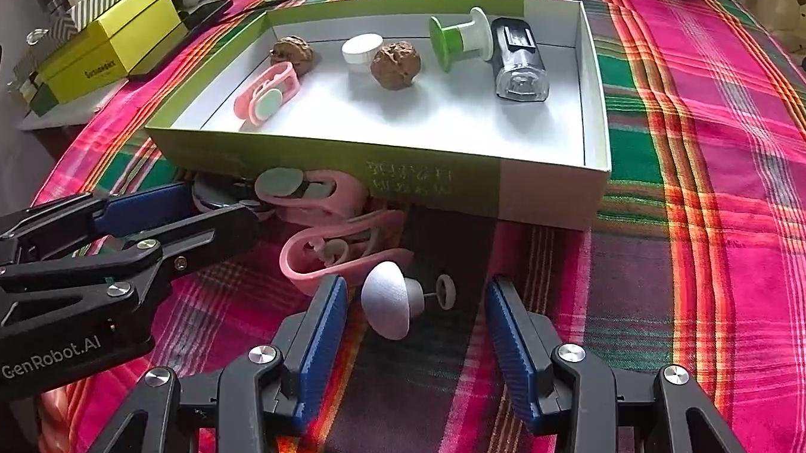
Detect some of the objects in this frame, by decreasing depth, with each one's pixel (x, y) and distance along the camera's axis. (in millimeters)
- brown walnut: [296, 50]; 223 mm
- pink plastic clip: [279, 83]; 214 mm
- white bottle cap: [359, 51]; 210 mm
- green suction cup hook: [450, 45]; 201 mm
- brown walnut: [395, 65]; 191 mm
- pink plastic clip: [347, 200]; 141 mm
- pink plastic clip: [350, 249]; 134 mm
- white suction cup hook: [389, 299]; 110 mm

